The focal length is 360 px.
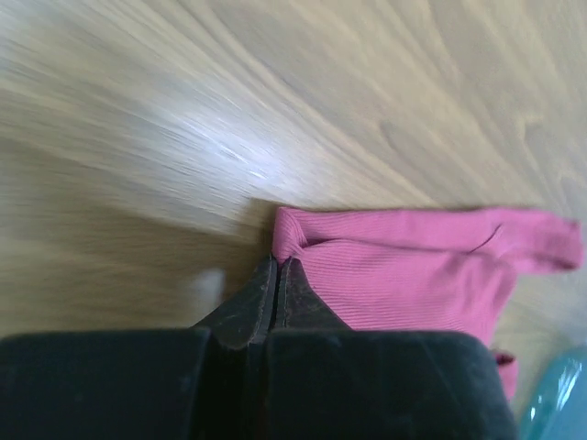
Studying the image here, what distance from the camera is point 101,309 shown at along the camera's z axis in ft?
0.415

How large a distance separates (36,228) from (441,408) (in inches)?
4.76

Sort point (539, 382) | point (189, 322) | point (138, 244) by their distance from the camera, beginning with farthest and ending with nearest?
point (539, 382)
point (189, 322)
point (138, 244)

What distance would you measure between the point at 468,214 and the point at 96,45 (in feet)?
0.760

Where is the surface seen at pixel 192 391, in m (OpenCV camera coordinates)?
(-0.010, 0.016, 0.034)

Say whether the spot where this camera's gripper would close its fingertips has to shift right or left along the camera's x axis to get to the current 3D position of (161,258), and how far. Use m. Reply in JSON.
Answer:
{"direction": "left", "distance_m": 0.044}

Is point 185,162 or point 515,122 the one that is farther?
point 515,122

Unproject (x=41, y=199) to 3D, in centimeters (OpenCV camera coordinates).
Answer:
(-7.6, -0.8, 10.7)

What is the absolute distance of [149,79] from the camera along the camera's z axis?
0.113 m

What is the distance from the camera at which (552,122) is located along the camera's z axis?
289mm

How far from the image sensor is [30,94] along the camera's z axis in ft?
0.321

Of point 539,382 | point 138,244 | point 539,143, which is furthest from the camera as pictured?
point 539,382

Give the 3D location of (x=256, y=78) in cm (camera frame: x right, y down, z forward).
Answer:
(-1.5, -5.5, 13.4)

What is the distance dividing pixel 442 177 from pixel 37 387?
0.226 meters

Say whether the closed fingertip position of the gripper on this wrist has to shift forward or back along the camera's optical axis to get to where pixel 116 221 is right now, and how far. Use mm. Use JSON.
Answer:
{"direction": "back", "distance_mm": 29}

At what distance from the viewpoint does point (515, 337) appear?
1.298ft

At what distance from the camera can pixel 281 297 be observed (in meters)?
0.098

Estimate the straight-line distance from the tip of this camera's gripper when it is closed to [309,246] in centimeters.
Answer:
2.8

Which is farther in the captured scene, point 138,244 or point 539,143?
point 539,143

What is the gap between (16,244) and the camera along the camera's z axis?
0.349ft

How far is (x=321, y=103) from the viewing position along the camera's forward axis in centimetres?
15.4

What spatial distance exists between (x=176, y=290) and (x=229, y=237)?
1.15 inches

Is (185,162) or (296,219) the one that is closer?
(185,162)

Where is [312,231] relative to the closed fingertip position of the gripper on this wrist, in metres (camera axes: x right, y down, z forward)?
(0.014, -0.013, 0.020)

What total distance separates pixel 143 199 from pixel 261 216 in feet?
0.161

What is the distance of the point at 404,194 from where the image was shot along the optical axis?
206 mm

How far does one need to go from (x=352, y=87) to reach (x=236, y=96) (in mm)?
58
